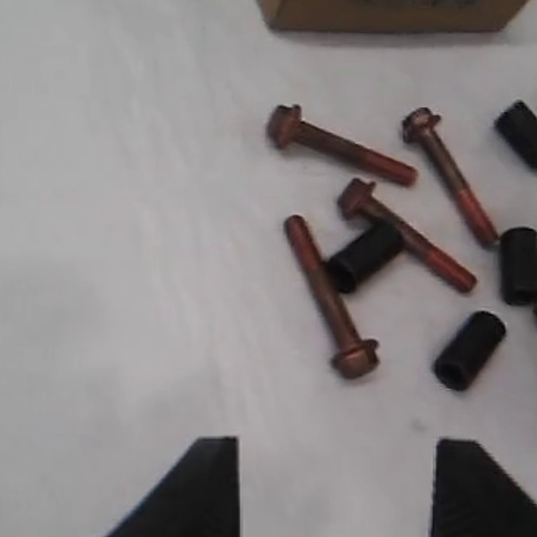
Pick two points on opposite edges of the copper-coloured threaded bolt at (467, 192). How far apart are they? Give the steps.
Physical size ~ 7.2 cm
Opposite edges: (412, 114), (498, 235)
Apparent size = sqrt((498 - 412)**2 + (235 - 114)**2) = 148 px
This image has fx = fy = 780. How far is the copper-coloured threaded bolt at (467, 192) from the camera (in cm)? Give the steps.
Distance from the camera = focal length * physical size / apparent size = 780 * 7.2 / 148 = 37.9 cm
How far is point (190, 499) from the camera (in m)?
0.094
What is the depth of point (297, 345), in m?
0.320
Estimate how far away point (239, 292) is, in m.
0.322
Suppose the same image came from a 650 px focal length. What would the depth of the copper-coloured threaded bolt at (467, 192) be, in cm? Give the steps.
Distance from the camera = focal length * physical size / apparent size = 650 * 7.2 / 148 = 31.6 cm
